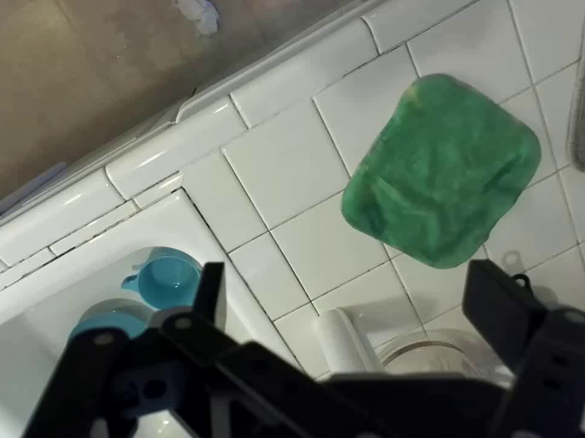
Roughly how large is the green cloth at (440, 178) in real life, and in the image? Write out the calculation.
Real size ≈ 19.3 cm
Edge pixels: (397, 248), (489, 100)
Size in the image = √((489 − 397)² + (248 − 100)²) = 174 px
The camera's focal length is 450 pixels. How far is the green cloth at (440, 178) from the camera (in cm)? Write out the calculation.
Distance = focal length × real size ÷ size in the image = 450 × 19.3 ÷ 174 = 49.9 cm
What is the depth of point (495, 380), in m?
0.61
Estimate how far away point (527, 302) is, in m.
0.13
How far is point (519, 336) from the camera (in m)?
0.13
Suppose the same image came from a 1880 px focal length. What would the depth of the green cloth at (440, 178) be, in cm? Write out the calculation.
Distance = focal length × real size ÷ size in the image = 1880 × 19.3 ÷ 174 = 208.5 cm
